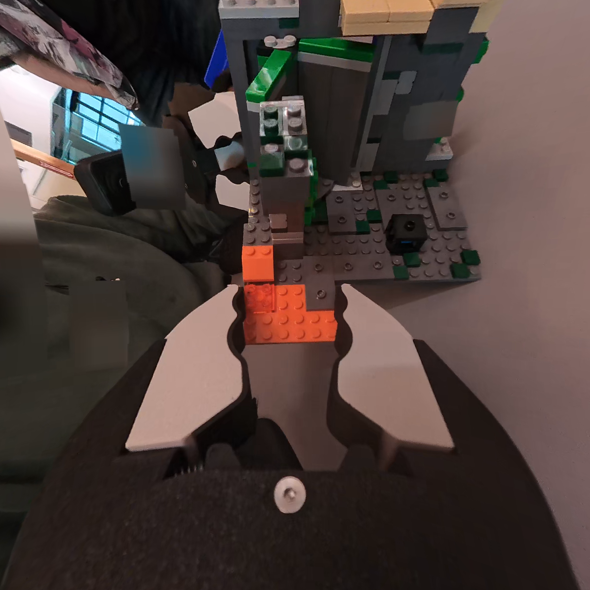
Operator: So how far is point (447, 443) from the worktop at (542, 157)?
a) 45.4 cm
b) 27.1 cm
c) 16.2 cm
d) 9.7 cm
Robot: c
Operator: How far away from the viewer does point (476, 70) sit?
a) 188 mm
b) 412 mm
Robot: a
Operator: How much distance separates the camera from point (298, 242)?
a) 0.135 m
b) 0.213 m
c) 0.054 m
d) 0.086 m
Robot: a
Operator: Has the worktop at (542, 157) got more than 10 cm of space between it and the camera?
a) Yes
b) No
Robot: a
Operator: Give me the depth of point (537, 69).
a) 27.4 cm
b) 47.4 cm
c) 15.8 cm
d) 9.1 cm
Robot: c
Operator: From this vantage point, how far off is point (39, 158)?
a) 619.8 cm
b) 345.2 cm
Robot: b
